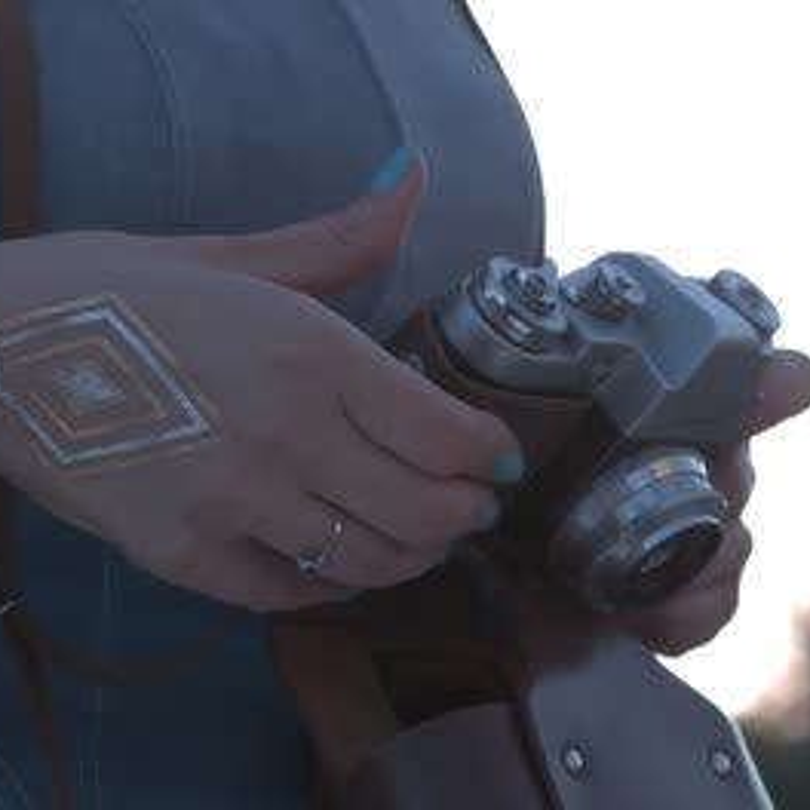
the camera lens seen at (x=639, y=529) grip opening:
0.05 m
